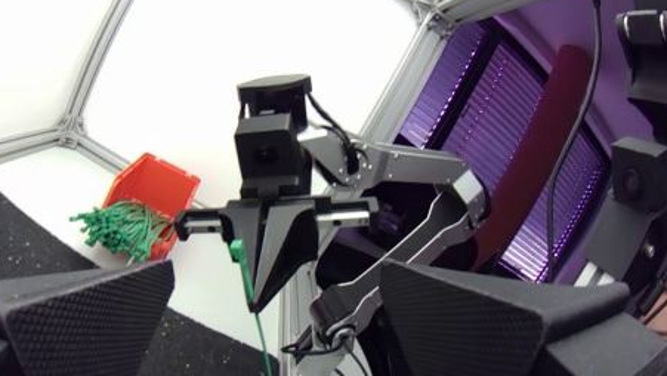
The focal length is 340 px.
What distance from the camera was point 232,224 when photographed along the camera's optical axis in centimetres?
22.8

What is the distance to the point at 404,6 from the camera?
0.757m

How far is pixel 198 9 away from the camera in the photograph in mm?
685

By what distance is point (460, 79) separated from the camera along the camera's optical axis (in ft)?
8.697

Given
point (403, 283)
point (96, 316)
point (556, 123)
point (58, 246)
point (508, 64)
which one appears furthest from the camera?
point (508, 64)

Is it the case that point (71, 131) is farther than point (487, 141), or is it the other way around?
point (487, 141)

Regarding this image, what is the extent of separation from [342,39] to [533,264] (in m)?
3.581

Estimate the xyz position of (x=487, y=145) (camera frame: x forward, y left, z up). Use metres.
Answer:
(2.759, -1.383, 0.358)

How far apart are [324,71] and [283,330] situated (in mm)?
583

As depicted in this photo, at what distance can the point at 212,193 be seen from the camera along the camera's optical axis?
81.9 centimetres

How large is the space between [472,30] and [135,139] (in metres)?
2.810

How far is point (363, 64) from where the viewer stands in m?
0.785

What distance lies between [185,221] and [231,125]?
0.571 metres

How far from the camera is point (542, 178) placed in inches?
84.70

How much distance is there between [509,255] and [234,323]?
3.364 metres

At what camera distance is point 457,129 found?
8.769ft

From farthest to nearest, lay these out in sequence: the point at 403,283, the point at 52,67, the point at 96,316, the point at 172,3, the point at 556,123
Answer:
the point at 556,123, the point at 172,3, the point at 52,67, the point at 403,283, the point at 96,316

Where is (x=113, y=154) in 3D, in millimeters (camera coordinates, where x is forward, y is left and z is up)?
(732, 567, 86)

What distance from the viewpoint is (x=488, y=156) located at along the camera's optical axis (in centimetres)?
278.7

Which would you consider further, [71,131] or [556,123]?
[556,123]

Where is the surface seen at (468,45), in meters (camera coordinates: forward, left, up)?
(2.581, -1.217, 1.210)

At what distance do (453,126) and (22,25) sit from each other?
2750mm

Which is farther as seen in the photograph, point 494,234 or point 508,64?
point 508,64
